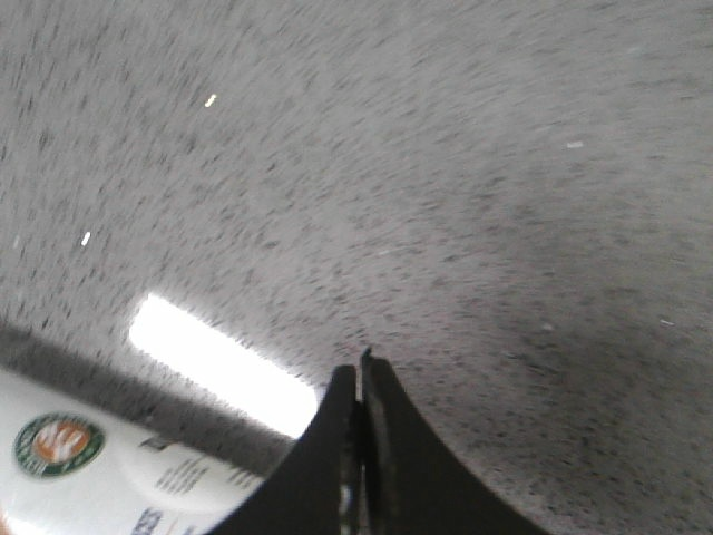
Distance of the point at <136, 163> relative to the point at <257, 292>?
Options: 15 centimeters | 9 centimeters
9 centimeters
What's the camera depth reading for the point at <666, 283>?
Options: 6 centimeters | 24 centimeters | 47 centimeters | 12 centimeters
24 centimeters
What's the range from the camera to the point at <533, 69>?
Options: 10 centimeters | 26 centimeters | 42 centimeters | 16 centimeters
26 centimeters
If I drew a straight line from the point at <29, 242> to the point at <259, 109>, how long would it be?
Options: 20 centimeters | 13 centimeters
13 centimeters
